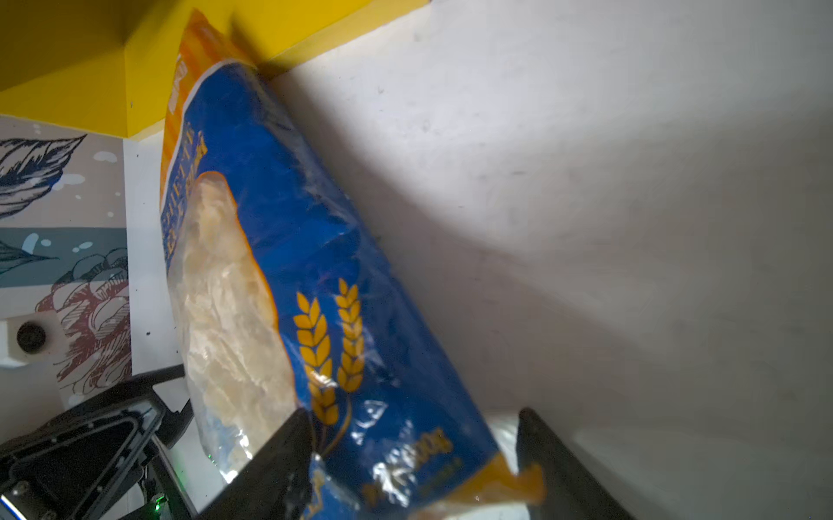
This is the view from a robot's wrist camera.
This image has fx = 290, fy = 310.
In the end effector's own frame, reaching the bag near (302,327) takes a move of 4 cm to the left, 2 cm up and 1 cm forward.
